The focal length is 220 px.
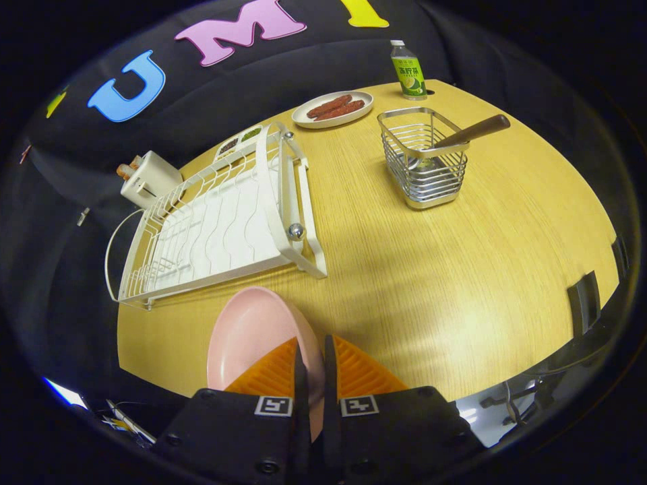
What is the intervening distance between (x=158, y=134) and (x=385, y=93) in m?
0.747

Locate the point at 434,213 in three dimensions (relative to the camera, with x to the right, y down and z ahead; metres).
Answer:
(0.131, -0.040, 0.238)

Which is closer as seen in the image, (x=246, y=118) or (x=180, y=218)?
(x=180, y=218)

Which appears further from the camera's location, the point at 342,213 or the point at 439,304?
the point at 342,213

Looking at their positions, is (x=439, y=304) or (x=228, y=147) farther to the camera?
(x=228, y=147)

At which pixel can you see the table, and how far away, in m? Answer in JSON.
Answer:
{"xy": [455, 269], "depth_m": 0.195}

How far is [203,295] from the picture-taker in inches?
11.59

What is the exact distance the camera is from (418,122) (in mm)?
344

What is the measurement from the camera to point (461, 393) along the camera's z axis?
125 millimetres

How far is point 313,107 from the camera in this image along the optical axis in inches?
18.63

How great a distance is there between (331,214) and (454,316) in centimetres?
20.5

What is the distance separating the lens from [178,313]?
0.980 feet

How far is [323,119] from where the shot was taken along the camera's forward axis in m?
0.409

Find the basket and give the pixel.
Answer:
(424,162)

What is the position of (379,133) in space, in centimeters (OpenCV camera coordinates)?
(10.4, -23.2, 35.4)

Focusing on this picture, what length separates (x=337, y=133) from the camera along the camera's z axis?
0.393m

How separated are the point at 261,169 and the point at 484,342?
264mm

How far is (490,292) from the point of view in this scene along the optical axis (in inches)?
6.61

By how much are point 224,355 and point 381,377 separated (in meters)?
0.188
